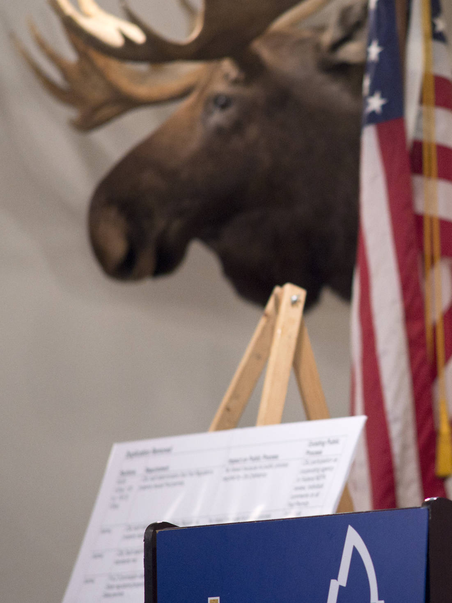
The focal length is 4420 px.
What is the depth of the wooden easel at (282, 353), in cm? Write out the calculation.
Edges: (275, 288), (275, 424)
Actual span ≈ 22.1 cm
Span in pixels = 424 − 288 = 136 px
Depth = focal length × actual span ÷ span in pixels = 4420 × 22.1 ÷ 136 = 718.2 cm
